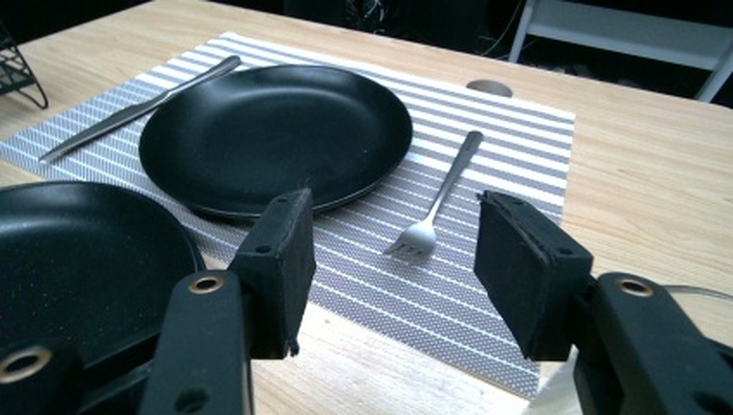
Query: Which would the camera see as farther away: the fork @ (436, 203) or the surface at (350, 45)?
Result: My answer is the surface at (350, 45).
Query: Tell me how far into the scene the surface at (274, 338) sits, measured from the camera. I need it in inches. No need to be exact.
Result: It's 3 in away.
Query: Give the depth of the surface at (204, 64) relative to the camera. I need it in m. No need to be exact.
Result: 0.44 m.
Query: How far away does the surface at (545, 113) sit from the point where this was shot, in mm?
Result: Roughly 373 mm from the viewpoint.
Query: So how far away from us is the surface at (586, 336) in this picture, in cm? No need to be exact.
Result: The depth is 7 cm.
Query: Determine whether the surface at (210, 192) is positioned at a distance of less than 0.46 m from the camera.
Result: yes
